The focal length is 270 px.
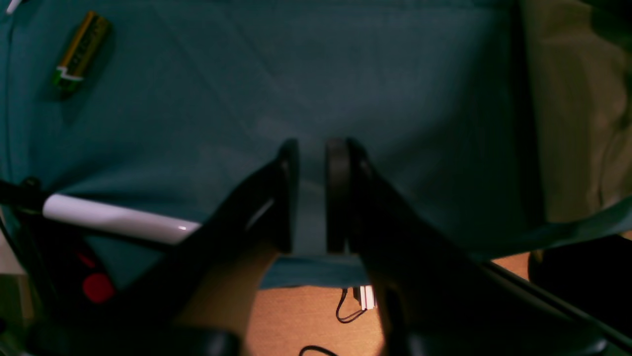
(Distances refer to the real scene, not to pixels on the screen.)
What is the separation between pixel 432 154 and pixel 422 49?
70 mm

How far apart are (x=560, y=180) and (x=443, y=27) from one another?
13.4cm

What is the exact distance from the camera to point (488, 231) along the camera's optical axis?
19.4 cm

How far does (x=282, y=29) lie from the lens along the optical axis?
0.173 meters

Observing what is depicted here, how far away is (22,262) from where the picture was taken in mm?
153

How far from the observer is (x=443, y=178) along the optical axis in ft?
0.618

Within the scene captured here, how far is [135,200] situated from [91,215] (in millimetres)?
24

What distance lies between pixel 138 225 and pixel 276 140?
0.101 metres

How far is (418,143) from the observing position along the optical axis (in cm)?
18.5

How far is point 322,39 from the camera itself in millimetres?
175

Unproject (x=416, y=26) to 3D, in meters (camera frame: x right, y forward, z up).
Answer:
(0.063, 0.177, 0.102)

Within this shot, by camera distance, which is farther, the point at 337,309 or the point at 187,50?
the point at 337,309

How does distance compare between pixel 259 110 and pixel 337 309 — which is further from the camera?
pixel 337 309

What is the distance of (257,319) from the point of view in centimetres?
95.6

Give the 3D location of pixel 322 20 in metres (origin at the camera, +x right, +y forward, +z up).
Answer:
(0.001, 0.174, 0.104)

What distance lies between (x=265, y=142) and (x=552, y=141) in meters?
0.198

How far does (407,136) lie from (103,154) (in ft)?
0.661

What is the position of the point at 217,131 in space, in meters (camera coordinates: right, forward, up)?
(-0.069, 0.177, 0.033)

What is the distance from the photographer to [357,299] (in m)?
0.987

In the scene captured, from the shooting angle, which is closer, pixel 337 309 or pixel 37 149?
pixel 37 149

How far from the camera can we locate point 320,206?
18.5cm
